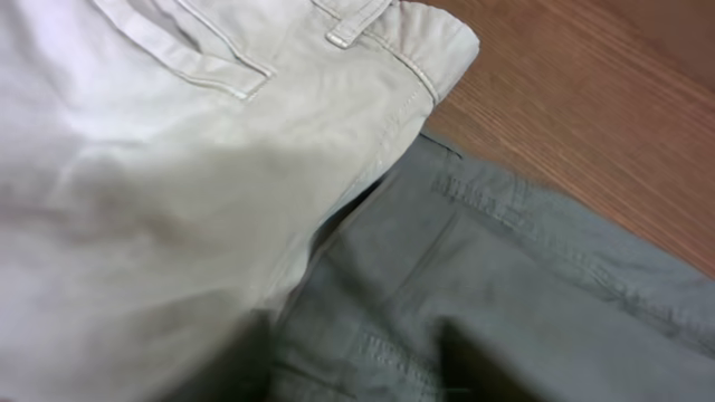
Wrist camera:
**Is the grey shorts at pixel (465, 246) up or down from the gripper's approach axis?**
down

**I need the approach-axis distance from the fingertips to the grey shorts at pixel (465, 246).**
~122 millimetres

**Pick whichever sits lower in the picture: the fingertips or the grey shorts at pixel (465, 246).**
the fingertips

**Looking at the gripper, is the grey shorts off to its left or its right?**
right

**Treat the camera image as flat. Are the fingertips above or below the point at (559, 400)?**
above

